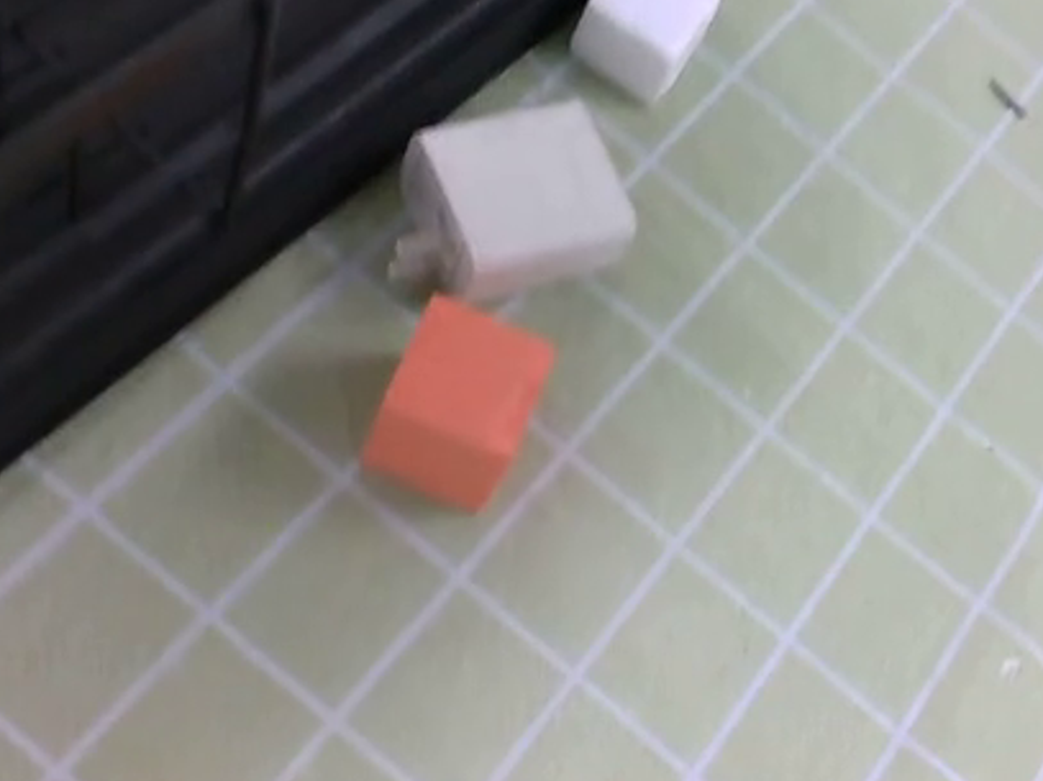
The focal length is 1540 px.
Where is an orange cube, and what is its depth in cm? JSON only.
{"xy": [459, 403], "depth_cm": 39.2}
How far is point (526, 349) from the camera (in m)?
0.405
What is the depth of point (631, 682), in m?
0.411
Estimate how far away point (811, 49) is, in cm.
53.8
